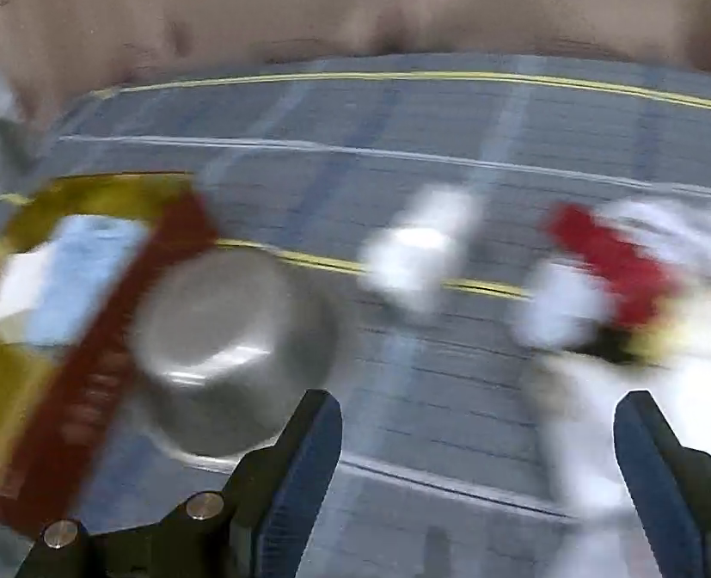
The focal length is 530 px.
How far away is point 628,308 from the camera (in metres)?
0.16

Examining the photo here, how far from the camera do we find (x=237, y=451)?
0.772ft

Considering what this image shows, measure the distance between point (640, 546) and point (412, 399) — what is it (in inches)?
4.67

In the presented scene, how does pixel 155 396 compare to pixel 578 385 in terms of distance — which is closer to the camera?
pixel 578 385

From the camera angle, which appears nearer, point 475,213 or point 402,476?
point 402,476

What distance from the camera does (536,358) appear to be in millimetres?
233

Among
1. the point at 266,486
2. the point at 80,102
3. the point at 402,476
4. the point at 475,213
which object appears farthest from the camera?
the point at 80,102

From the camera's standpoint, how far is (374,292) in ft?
0.94

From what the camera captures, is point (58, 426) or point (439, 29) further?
point (439, 29)

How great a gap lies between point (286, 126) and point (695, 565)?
43.2 cm

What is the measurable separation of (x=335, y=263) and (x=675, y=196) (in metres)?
0.21

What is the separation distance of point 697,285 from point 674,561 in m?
0.14

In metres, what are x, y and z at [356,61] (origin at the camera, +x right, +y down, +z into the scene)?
(-0.006, -0.220, 0.485)

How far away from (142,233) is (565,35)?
0.37 m

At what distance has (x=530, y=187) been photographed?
1.041 feet

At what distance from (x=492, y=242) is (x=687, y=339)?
0.15m

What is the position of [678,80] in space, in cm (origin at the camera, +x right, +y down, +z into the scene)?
(25.4, -17.1, 34.4)

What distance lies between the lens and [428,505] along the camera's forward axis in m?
0.20

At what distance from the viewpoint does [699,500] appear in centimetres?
6.5

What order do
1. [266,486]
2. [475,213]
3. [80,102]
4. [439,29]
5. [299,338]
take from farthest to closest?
1. [80,102]
2. [439,29]
3. [475,213]
4. [299,338]
5. [266,486]

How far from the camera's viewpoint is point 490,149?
1.155 feet

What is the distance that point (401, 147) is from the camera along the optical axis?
1.238 feet

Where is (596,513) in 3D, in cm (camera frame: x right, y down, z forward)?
(7.5, 7.5, 14.9)
